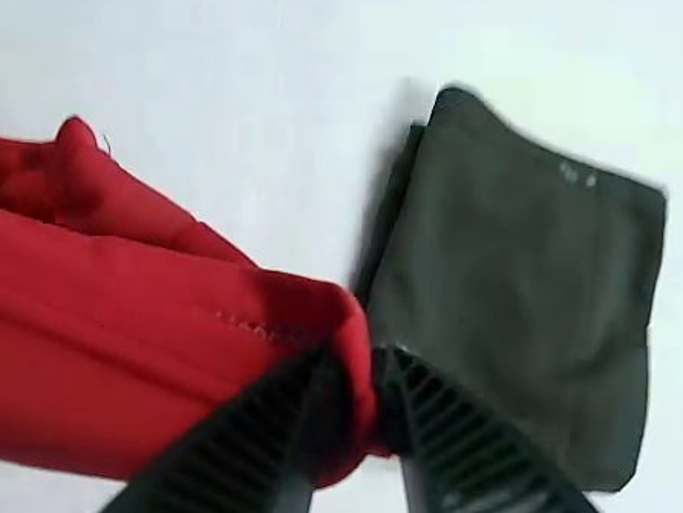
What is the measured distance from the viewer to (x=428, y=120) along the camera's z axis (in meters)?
0.39

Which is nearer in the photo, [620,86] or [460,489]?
[460,489]

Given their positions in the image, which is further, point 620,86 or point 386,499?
point 620,86

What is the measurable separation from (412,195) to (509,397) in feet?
0.38

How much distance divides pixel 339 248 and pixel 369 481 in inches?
4.62

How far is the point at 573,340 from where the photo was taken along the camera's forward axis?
1.179 ft

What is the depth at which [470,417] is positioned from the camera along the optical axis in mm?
112

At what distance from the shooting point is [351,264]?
1.172ft

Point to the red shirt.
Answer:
[66, 320]

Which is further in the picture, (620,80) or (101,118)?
(620,80)

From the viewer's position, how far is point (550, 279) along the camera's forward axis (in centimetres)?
37.2

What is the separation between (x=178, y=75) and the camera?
14.07 inches

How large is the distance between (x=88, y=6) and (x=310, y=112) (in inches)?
4.62

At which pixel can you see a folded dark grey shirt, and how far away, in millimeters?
(532, 303), 362 millimeters

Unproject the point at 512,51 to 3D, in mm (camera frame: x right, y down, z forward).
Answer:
(102, -123, 410)

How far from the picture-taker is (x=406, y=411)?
0.377 feet

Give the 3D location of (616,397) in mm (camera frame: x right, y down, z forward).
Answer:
(145, 75, 353)

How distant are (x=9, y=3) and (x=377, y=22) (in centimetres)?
18.3

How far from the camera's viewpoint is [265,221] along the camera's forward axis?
0.35 metres
